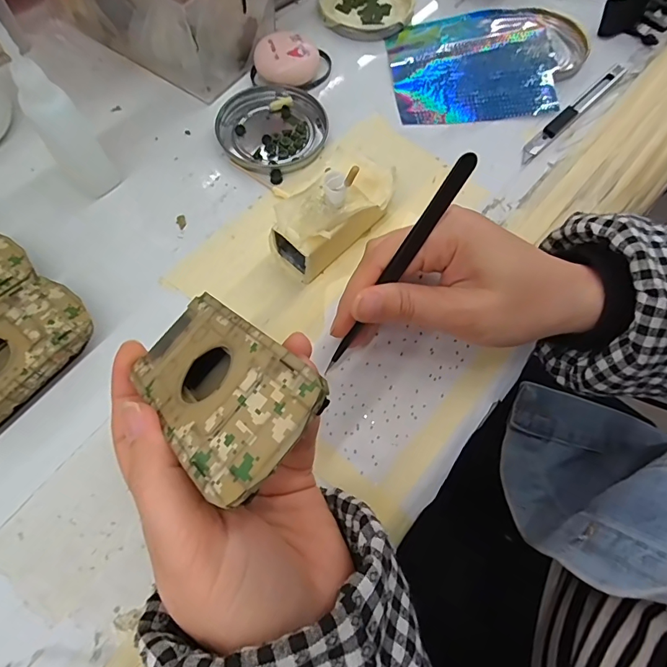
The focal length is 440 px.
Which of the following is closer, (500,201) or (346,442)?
(346,442)

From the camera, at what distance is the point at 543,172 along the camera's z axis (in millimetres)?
322

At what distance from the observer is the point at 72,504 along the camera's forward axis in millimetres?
226

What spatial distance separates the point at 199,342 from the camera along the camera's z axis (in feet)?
0.585

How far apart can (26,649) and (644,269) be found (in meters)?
0.340

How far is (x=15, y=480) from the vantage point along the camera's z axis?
0.749 ft

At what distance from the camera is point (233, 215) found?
0.298m

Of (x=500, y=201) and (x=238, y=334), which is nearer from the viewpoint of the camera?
(x=238, y=334)

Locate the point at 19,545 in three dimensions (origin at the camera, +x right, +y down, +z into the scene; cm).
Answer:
(-15.6, 10.5, 21.8)

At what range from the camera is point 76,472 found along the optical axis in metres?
0.232

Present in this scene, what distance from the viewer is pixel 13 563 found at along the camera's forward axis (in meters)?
0.216

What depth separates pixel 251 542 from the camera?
14.9 centimetres

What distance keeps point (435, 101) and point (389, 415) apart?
0.252m

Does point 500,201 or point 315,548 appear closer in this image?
point 315,548

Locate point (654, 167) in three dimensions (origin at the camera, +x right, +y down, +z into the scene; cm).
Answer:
(23.2, -12.1, 31.9)

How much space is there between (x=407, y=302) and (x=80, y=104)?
0.996 ft

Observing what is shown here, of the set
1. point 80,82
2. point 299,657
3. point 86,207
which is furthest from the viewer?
point 80,82

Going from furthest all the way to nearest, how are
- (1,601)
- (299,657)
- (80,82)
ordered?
1. (80,82)
2. (1,601)
3. (299,657)

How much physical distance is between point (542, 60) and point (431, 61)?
86 millimetres

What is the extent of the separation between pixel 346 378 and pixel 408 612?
12.0 centimetres

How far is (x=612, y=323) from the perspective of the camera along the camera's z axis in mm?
236

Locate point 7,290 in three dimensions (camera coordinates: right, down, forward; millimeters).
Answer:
(-182, -24, 246)

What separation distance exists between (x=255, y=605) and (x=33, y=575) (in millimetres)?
145
